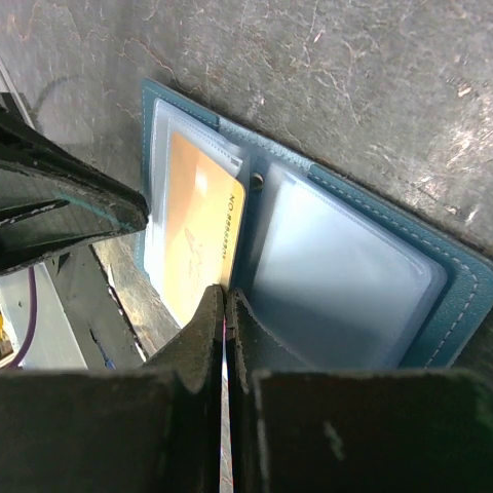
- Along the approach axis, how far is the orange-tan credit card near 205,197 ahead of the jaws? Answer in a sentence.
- Measured along the approach axis, the fingertips are short of the orange-tan credit card near 205,197 by 3 cm.
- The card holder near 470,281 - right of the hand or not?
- Yes.
